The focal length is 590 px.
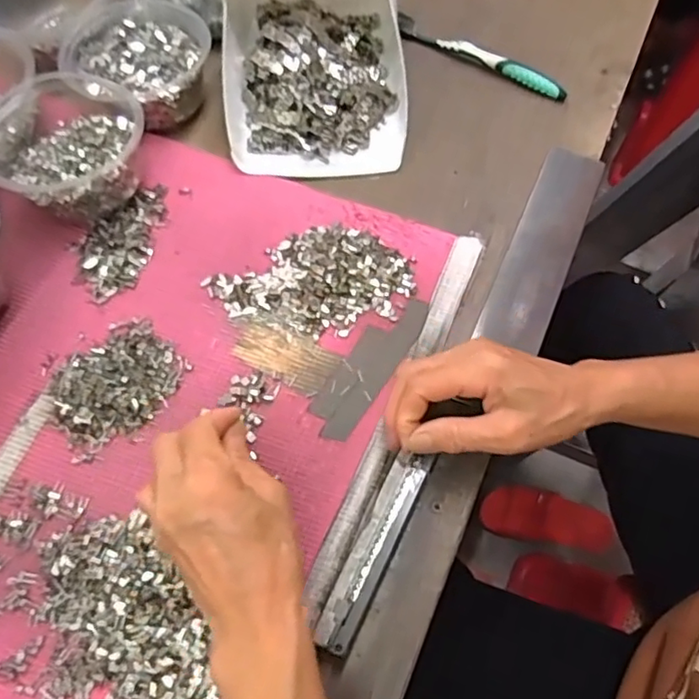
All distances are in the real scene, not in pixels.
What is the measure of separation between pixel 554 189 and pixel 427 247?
12.3 centimetres

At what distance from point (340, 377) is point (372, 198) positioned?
161 millimetres

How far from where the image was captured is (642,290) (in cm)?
60.3

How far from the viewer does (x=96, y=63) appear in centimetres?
50.9

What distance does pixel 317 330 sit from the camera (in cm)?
43.1

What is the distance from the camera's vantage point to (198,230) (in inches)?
18.84

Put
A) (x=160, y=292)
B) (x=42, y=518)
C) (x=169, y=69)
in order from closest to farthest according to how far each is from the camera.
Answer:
1. (x=42, y=518)
2. (x=160, y=292)
3. (x=169, y=69)

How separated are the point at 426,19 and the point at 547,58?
0.396 ft

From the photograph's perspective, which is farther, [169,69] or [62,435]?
[169,69]

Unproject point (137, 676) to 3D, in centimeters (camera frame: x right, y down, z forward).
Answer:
(-11.7, 18.4, 34.0)

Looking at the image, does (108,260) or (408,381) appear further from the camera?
(108,260)

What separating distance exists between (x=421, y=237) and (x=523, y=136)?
0.148 metres

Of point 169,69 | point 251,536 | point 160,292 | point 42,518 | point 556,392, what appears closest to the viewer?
point 251,536

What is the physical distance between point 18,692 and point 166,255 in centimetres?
29.7

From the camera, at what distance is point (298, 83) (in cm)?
50.3

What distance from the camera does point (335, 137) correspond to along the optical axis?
508 mm

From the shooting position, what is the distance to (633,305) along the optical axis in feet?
2.003

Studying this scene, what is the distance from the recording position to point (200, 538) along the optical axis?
298 millimetres

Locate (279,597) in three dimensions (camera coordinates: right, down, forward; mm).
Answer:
(-34, 123, 296)

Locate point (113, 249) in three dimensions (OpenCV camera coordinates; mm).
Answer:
(-177, -76, 469)

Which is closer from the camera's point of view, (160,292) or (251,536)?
(251,536)

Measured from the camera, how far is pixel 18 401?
42.8 cm

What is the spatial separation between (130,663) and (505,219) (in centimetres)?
39.8
